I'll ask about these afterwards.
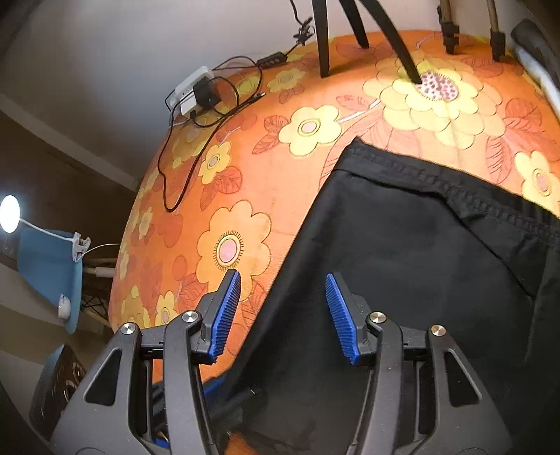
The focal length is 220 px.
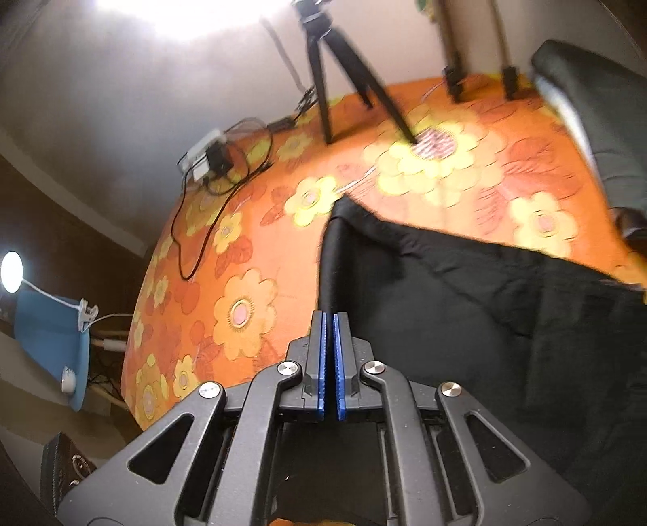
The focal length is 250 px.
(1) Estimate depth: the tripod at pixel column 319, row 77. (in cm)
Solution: 23.4
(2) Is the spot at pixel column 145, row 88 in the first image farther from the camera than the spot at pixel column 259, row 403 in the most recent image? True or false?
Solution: true
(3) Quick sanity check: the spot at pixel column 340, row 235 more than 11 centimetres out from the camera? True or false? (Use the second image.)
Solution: true
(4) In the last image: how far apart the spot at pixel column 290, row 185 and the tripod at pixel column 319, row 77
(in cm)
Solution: 15.0
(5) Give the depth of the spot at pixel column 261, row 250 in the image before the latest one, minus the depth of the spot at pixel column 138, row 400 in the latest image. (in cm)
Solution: -11.5
